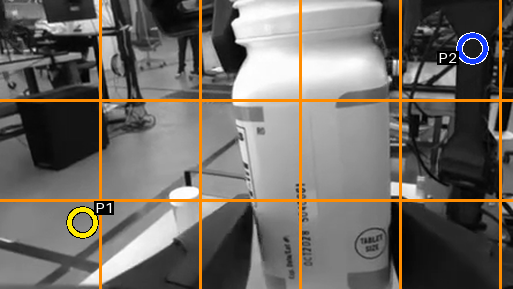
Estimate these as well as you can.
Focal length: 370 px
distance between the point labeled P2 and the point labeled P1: 242cm
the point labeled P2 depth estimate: 50cm
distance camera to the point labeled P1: 240cm
